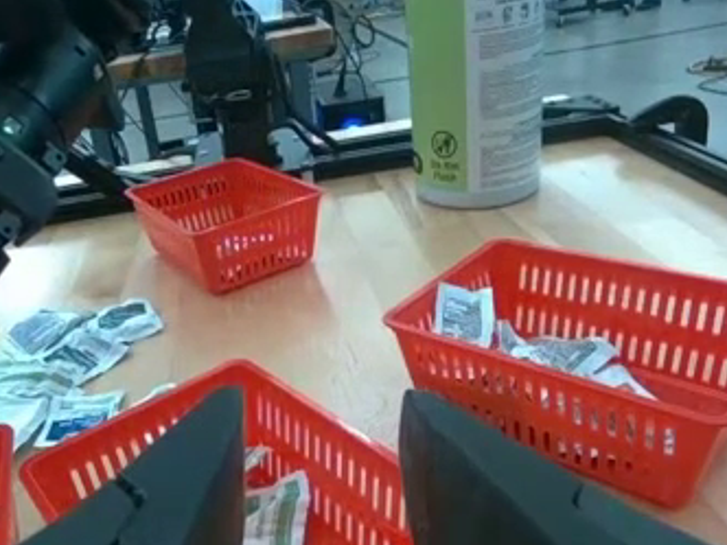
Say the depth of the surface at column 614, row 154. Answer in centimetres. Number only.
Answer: 68.8
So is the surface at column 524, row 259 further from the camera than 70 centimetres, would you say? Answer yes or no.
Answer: No.
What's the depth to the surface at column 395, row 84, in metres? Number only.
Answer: 3.048
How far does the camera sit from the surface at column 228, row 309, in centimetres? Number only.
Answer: 49.1
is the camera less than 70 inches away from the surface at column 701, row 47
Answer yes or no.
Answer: No.
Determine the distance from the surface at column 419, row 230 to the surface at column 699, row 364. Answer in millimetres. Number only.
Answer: 260
